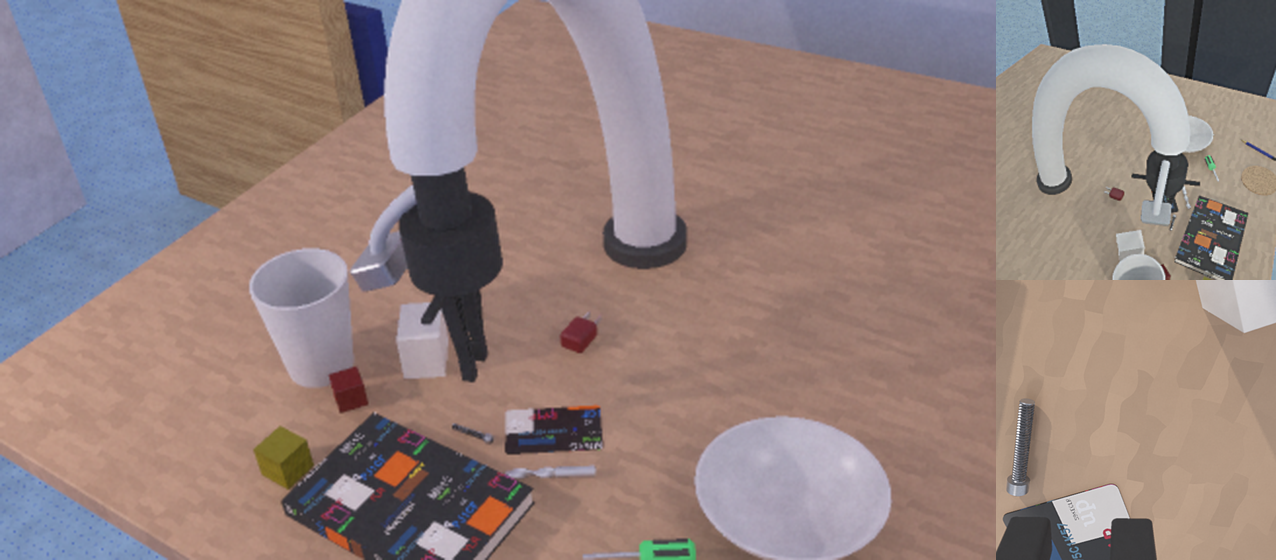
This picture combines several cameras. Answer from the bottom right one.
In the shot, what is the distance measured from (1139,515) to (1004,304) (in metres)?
0.10

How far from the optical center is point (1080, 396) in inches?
5.99

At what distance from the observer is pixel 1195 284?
0.14 m

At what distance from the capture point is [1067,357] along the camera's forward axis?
146mm

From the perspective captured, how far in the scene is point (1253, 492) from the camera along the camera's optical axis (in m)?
0.17

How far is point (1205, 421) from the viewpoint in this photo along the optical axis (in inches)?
6.24

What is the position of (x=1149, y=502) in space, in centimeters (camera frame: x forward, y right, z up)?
(17.2, 0.6, -3.6)

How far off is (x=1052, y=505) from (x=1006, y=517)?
0.02 metres

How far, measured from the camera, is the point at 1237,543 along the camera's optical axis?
0.18 metres

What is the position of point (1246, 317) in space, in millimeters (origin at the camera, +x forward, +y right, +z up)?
(95, 26, 24)

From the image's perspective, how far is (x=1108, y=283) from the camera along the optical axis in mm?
137

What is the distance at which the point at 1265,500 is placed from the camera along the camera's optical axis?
0.17 m

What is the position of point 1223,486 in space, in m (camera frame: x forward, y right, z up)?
(0.171, 0.037, -0.028)

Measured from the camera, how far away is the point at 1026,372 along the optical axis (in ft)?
0.48
